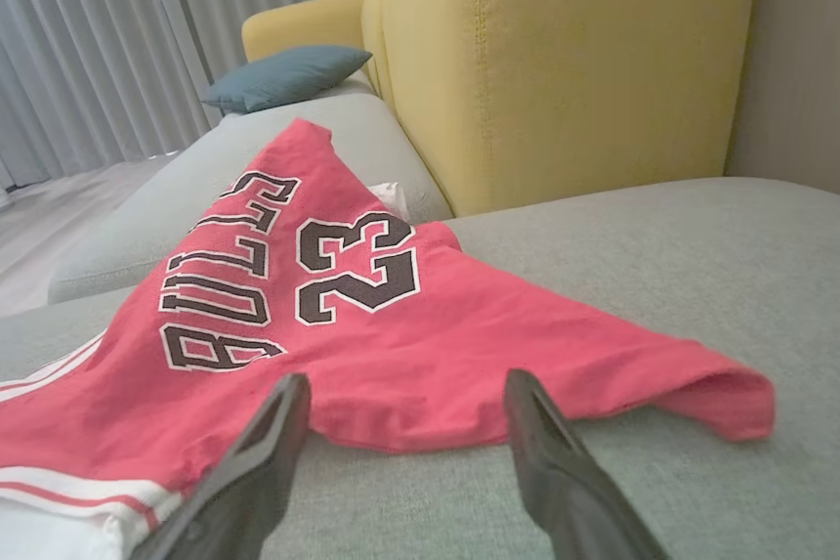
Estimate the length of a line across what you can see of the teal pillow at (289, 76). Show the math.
Actual size ≈ 58.7 cm
Opposite edges: (207, 104), (365, 51)
Apparent size = √((365 - 207)² + (104 - 51)²) = 167 px
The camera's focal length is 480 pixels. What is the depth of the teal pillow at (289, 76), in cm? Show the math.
Depth = focal length × actual size / apparent size = 480 × 58.7 / 167 = 168.7 cm
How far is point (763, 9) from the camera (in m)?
0.47
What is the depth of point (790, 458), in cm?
17.6
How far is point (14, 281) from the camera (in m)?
1.71
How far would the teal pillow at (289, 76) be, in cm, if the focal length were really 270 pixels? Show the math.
Depth = focal length × actual size / apparent size = 270 × 58.7 / 167 = 94.9 cm
